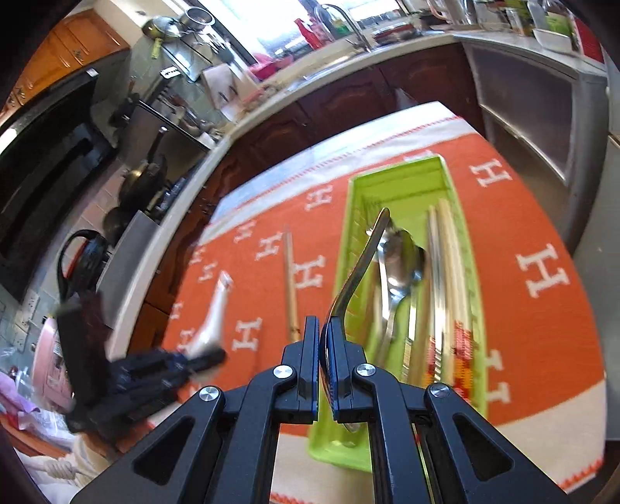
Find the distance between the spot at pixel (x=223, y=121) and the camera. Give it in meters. 1.283 m
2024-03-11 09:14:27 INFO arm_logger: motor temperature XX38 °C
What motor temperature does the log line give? XX38 °C
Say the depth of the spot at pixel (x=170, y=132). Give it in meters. 1.010 m
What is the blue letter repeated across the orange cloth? The letter repeated on the orange cloth is a white H, not a blue one.
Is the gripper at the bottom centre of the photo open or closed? Closed, on a utensil
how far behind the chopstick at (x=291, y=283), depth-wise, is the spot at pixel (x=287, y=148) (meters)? 0.832 m
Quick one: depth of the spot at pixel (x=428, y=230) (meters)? 0.271 m
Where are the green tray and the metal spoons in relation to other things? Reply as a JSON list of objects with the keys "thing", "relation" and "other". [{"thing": "green tray", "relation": "on", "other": "table"}, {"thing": "metal spoons", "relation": "in", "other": "green tray"}]
